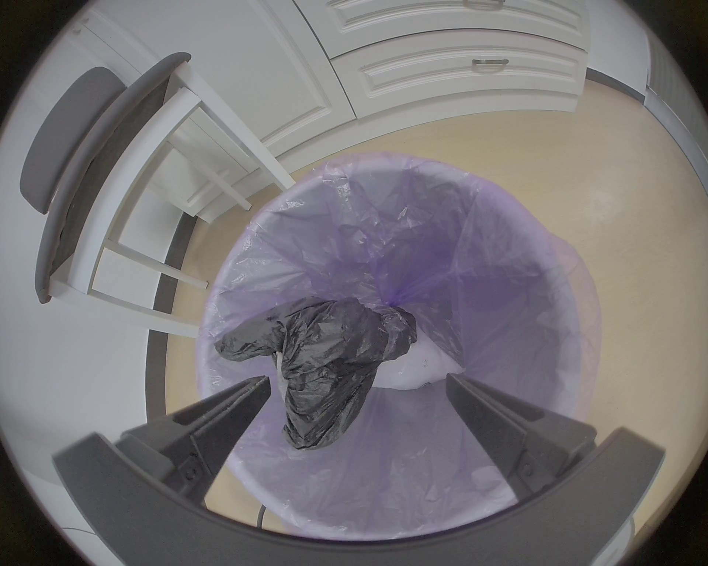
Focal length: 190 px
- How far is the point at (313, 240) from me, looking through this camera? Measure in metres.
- 0.160m from the camera.
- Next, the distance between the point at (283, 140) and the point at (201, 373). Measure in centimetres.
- ~62.3cm
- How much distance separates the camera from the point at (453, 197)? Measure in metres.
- Around 0.098m.
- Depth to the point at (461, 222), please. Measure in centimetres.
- It's about 10.6cm away.
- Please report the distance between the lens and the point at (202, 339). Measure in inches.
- It's 4.9in away.
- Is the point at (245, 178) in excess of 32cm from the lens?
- yes
